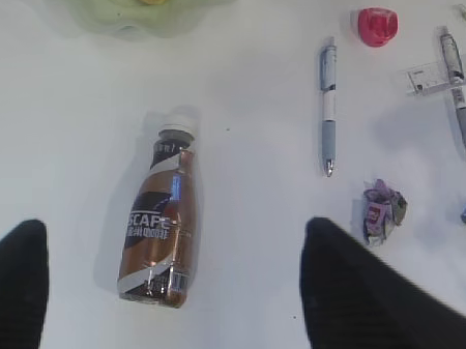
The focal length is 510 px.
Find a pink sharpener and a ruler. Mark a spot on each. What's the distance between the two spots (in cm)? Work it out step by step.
Pink sharpener: pixel (377, 23), depth ≈ 53.4 cm
Ruler: pixel (424, 80), depth ≈ 53.7 cm
Gap across the image ≈ 7.7 cm
Depth gap = 53.7 − 53.4 = 0.3 cm
Straight-line distance = √(gap across the image² + depth gap²) = √(7.7² + 0.3²) = 7.7 cm
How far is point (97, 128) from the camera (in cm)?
48.8
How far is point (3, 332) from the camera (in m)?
0.092
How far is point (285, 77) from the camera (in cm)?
52.5
